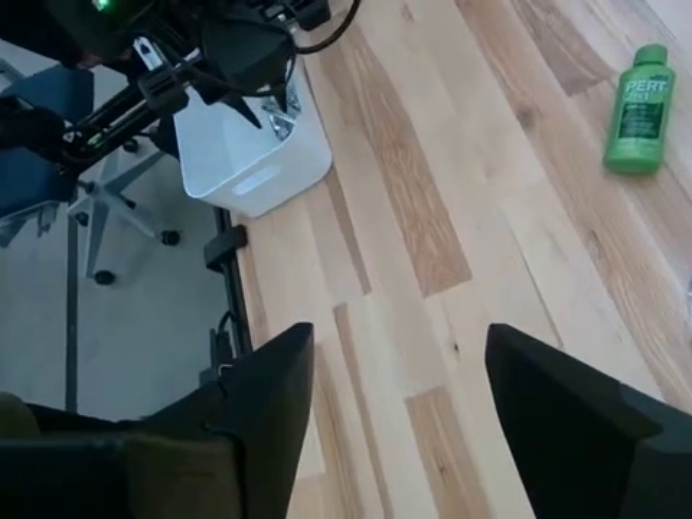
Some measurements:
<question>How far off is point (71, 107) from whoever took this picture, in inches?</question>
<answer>56.4 in</answer>
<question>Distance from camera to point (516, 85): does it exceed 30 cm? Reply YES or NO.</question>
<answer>YES</answer>
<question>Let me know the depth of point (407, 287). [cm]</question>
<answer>41.8 cm</answer>
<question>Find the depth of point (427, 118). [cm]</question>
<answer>45.8 cm</answer>
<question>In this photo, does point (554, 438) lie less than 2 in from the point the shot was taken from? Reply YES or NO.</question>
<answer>NO</answer>
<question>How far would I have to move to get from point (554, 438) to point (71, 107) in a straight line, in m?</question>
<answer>1.682 m</answer>
